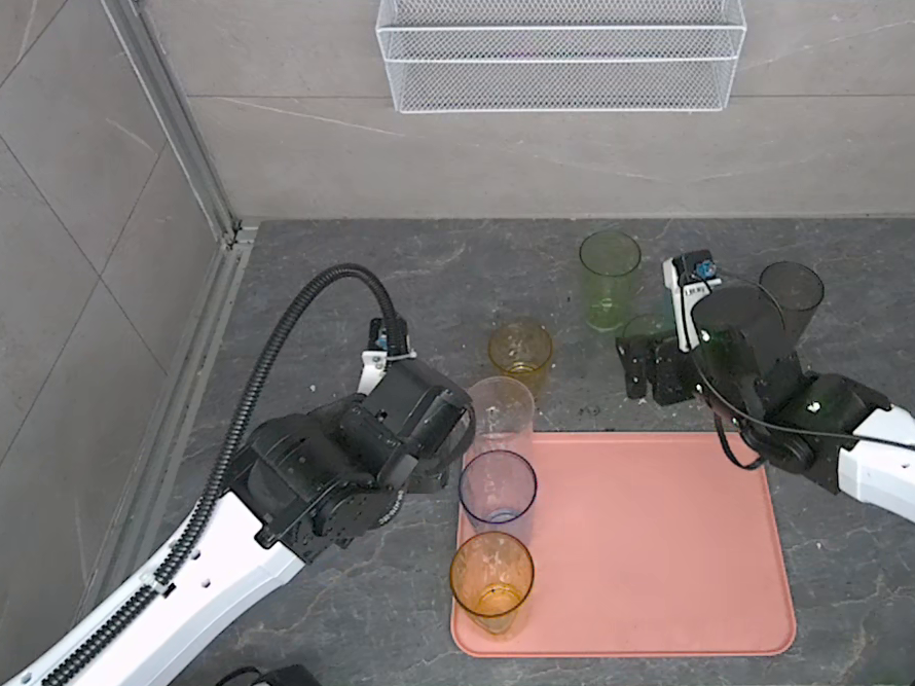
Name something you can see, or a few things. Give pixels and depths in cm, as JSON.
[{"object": "tall yellow plastic cup", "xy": [493, 580], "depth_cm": 83.7}, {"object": "dark grey plastic cup", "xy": [791, 300], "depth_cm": 94.2}]
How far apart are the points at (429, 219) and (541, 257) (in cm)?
21.2
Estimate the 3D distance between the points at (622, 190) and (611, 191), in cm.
1.9
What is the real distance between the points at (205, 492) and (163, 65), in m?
0.791
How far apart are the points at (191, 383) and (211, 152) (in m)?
0.366
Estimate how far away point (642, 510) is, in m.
0.912
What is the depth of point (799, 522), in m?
0.912
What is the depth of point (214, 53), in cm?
104.0
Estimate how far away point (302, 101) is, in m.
1.088
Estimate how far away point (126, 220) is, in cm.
100.3
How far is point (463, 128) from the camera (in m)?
1.125
